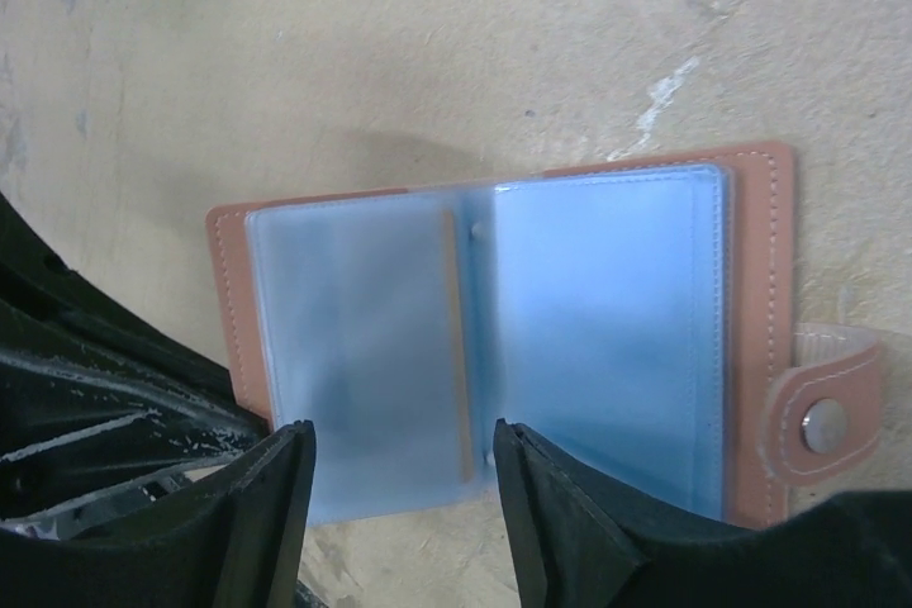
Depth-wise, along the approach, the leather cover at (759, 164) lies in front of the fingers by 25 millimeters.
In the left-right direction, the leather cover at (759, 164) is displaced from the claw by 80 millimeters to the right.
